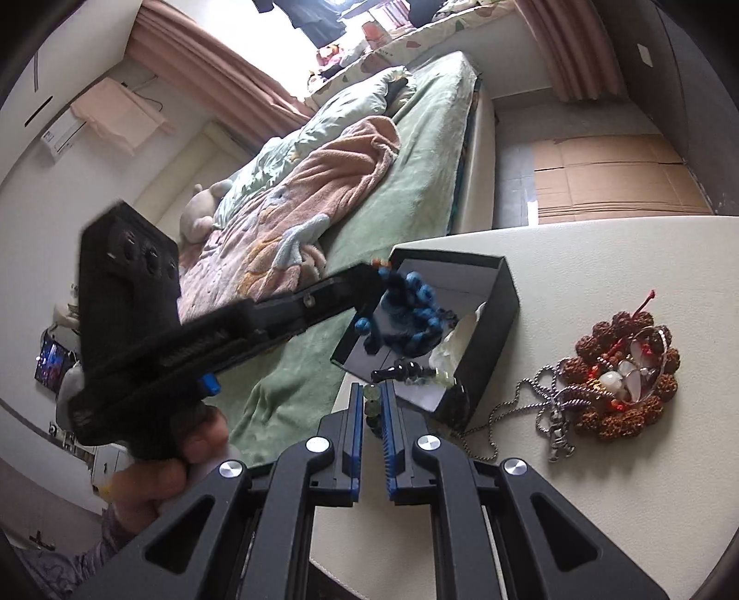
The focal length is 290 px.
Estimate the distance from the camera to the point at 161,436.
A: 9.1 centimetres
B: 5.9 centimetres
A
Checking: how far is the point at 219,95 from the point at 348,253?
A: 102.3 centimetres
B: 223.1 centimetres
B
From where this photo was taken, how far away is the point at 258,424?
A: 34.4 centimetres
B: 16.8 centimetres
A
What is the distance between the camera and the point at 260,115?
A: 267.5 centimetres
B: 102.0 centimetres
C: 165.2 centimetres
C
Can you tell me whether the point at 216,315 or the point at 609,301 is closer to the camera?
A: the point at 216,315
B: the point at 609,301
A
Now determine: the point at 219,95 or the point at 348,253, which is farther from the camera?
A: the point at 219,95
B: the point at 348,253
A
